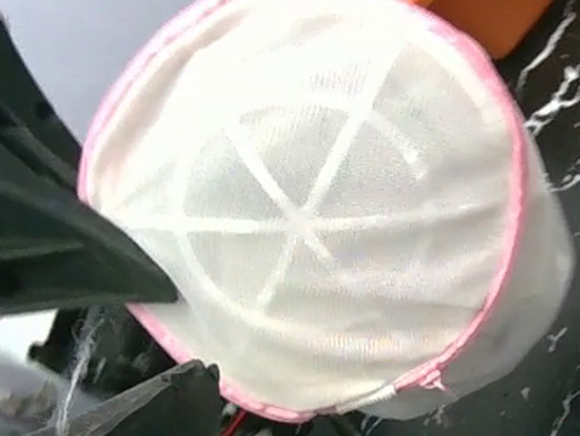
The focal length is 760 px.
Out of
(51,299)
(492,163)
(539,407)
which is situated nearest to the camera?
(492,163)

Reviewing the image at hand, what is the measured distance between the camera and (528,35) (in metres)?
0.531

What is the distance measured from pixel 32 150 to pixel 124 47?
0.515 m

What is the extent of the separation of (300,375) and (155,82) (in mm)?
111

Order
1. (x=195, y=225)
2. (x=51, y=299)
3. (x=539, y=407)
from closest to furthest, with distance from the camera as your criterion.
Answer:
(x=195, y=225) → (x=51, y=299) → (x=539, y=407)

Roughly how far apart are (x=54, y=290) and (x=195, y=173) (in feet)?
0.252

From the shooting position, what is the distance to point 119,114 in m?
0.276

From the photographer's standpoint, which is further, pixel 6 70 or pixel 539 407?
pixel 539 407

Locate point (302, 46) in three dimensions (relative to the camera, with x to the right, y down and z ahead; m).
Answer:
(0.005, -0.054, 0.252)

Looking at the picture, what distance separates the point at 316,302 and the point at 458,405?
20.7cm

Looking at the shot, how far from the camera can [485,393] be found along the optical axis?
420 millimetres

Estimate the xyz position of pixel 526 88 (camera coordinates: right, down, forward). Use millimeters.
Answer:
(162, -90, 508)

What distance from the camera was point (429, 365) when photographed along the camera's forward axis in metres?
0.257

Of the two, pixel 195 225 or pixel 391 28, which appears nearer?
pixel 391 28

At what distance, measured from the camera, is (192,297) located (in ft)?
0.915

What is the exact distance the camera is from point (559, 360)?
38.9 centimetres

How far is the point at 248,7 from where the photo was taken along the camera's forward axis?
259 millimetres

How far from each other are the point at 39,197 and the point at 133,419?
180 mm

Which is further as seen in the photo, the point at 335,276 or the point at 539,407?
the point at 539,407

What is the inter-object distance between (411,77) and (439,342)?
8.9 cm

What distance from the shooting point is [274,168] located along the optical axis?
25.7cm

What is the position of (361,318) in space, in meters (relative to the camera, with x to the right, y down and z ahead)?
(0.025, 0.035, 0.261)

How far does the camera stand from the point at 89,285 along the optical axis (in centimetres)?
29.3
